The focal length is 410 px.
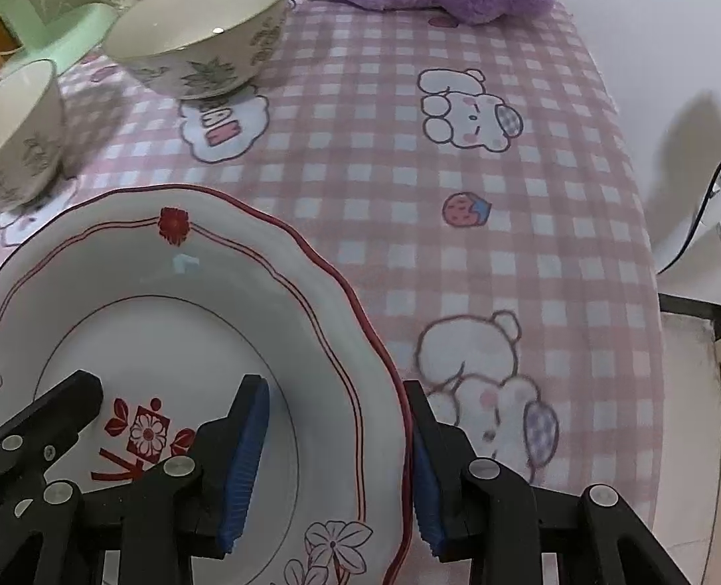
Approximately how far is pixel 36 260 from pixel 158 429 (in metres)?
0.080

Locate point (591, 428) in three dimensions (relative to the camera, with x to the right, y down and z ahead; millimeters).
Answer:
(103, 60, 153)

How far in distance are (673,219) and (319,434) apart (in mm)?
765

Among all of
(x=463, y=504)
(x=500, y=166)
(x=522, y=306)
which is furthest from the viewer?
(x=500, y=166)

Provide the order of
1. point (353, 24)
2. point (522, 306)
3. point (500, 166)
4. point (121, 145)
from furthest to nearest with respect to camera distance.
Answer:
point (353, 24)
point (121, 145)
point (500, 166)
point (522, 306)

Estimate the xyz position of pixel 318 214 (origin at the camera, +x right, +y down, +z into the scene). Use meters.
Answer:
(-0.021, -0.039, 0.202)

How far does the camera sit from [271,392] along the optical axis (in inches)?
4.70

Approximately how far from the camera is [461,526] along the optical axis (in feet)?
0.223

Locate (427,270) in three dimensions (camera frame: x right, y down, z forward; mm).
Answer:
(31, -10, 187)

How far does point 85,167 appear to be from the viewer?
232 mm

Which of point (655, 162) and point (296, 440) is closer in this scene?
point (296, 440)

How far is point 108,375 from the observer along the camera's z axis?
0.413 feet

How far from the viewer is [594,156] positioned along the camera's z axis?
8.34 inches

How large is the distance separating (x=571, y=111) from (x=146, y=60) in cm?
26.1

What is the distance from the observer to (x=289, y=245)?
0.114 meters

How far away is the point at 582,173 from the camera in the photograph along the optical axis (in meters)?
0.207

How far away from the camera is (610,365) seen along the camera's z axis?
0.163 metres

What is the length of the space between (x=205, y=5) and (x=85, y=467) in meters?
0.294

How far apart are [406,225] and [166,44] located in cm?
21.5

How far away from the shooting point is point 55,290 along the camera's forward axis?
124 millimetres

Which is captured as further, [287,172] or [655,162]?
[655,162]

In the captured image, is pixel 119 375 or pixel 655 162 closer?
pixel 119 375

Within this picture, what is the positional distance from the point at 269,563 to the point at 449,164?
20.1 cm
